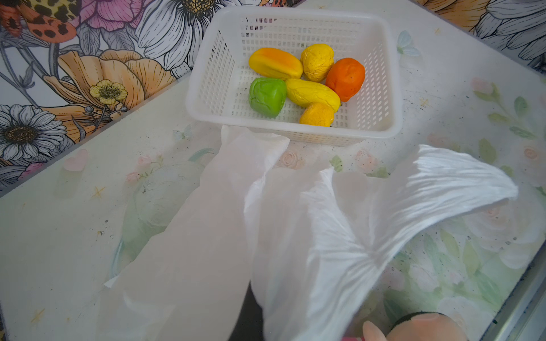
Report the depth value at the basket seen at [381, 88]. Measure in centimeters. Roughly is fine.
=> Around 34 centimeters
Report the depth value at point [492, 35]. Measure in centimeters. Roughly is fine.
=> Around 52 centimeters
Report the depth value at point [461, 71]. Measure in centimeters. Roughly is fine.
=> Around 45 centimeters
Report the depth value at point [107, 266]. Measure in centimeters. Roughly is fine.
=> Around 34 centimeters
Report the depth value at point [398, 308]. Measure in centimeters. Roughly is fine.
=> Around 30 centimeters
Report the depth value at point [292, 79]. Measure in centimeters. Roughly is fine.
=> Around 41 centimeters
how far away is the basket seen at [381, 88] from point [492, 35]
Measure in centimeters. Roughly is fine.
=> Around 49 centimeters
